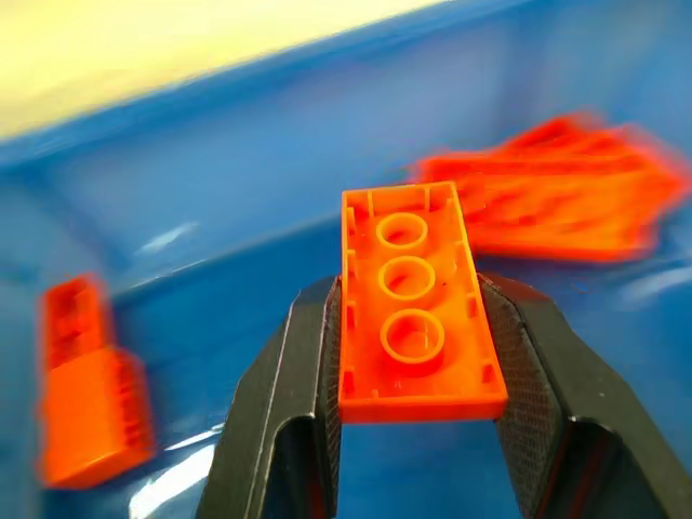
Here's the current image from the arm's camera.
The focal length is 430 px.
the flat orange brick z-depth (cm): 8.9
true width of the flat orange brick (cm): 2.8
